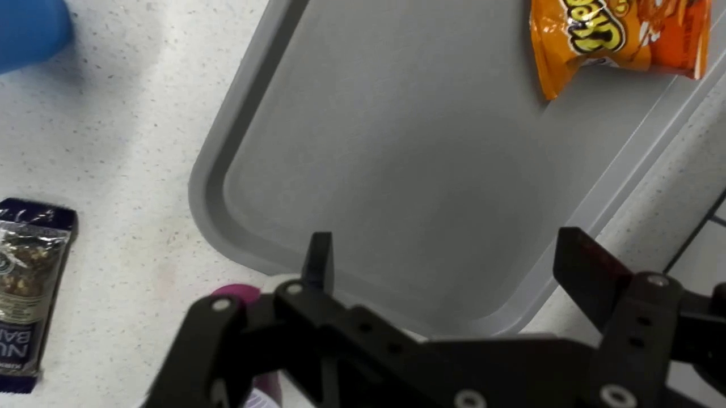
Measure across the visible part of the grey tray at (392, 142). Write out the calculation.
Actual span ~ 34.6 cm
Edges: (194, 168), (648, 168)
Span in pixels = 648 - 194 = 454 px
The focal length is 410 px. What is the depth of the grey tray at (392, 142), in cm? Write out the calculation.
Distance from the camera = focal length * actual span / span in pixels = 410 * 34.6 / 454 = 31.2 cm
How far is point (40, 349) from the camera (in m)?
0.327
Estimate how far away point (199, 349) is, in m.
0.089
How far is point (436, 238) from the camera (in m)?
0.342
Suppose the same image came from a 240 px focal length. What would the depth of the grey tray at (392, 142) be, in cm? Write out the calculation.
Distance from the camera = focal length * actual span / span in pixels = 240 * 34.6 / 454 = 18.3 cm
